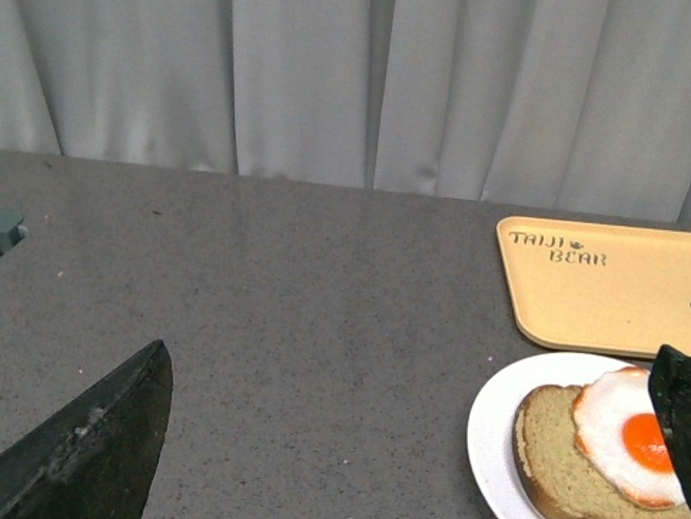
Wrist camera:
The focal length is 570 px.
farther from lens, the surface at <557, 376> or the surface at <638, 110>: The surface at <638, 110>
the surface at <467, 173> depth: 0.73 m
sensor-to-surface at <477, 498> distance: 0.39 m
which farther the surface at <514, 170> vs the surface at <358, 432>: The surface at <514, 170>
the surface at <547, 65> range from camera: 0.62 m
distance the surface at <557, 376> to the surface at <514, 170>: 0.33 m
